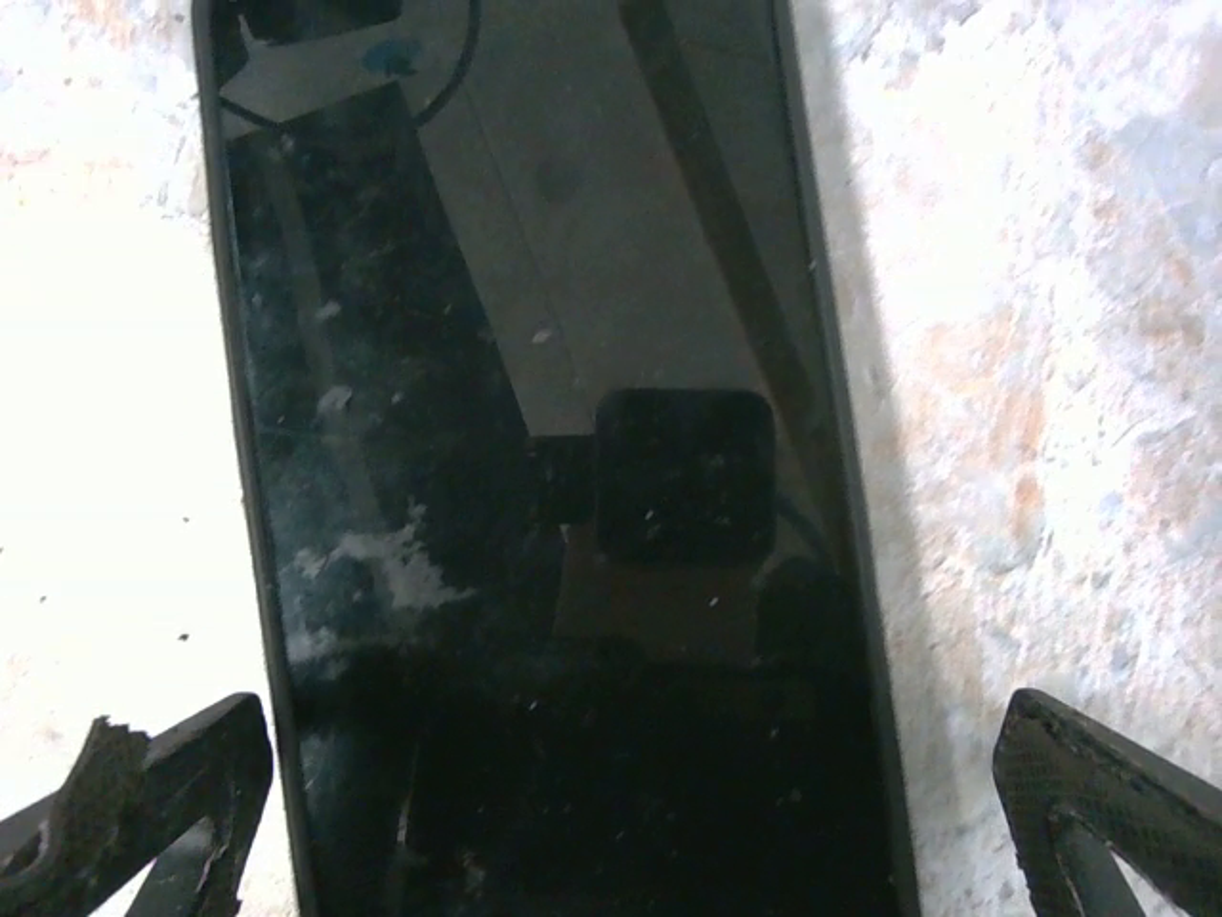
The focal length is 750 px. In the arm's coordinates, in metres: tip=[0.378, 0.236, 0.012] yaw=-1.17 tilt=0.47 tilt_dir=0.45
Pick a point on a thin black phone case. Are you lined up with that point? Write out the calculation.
Thin black phone case: at (848, 574)
Going straight down, the gripper lands at: (634, 732)
Error right in the image ≈ 0.027 m
Error up in the image ≈ 0.020 m
Image right, in the arm's axes = (cos(yaw), sin(yaw)) = (cos(-1.17), sin(-1.17)) = (0.390, -0.921)
Image up, in the arm's axes = (-sin(yaw), cos(yaw)) = (0.921, 0.390)
Move = error right × image right + error up × image up = 0.027 × (0.390, -0.921) + 0.020 × (0.921, 0.390) = (0.029, -0.017) m
New position = tip + move = (0.378, 0.236) + (0.029, -0.017) = (0.407, 0.219) m
Distance to move = √(0.029² + (-0.017)²) = 0.034 m
Lined up (within 0.02 m)? 0.034 ≥ 0.02, so no
